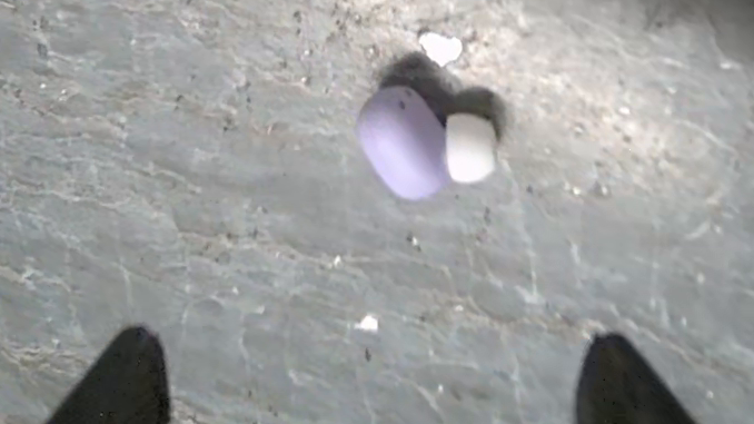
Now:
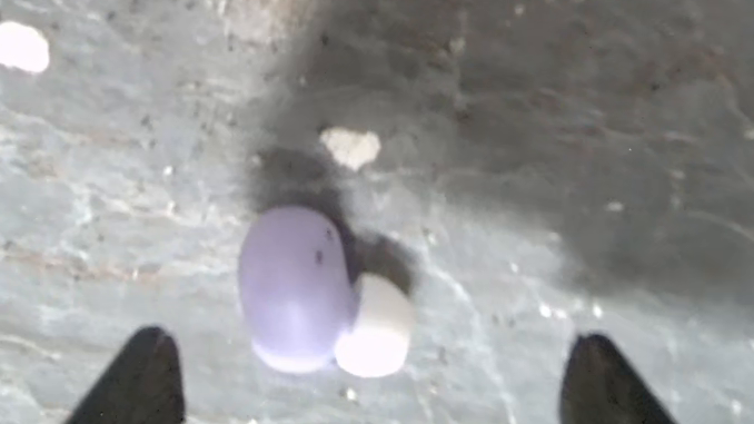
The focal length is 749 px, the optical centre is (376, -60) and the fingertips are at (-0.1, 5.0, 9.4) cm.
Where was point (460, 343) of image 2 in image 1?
[502, 207]
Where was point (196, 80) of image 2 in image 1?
out of view
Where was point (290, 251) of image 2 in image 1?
[389, 121]
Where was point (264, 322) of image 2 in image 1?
[361, 174]
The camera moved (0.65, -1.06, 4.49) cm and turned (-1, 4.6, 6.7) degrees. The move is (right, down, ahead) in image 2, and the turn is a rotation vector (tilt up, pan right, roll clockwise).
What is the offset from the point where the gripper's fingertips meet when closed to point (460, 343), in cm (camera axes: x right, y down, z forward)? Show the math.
Same point in image 1: (502, 207)
Lens distortion: small
Without the rotation = (502, 207) rotated by (1, -4.6, -6.7) degrees = (469, 177)
Disparity in y = 177 - 343 = -166 px
Pixels from centre = 177 - (-60) = 237 px
Depth = (focal length * move down - pixels from centre * move ahead) / disparity = (749 * (-1.06) - 237 * 4.49) / (-166) = (-793.94 - 1064.13) / (-166) = -1858.07 / (-166) = 11.2 cm
Right of the camera ~ 1.3 cm
Down from the camera ~ 5.7 cm
Offset = (right, down, depth) - fingertips = (1.3, 5.7, 11.2) - (-0.1, 5.0, 9.4) = (1.4, 0.7, 1.8) cm
Between the fingers? maybe
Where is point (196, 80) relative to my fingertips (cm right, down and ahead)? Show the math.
Same point in image 1: out of view, so can't triangulate
Estimated depth ~ 10.6 cm
Right of the camera ~ -2.5 cm
Down from the camera ~ 1.8 cm
Offset = (right, down, depth) - fingertips = (-2.5, 1.8, 10.6) - (-0.1, 5.0, 9.4) = (-2.4, -3.2, 1.2) cm
Between the fingers? no
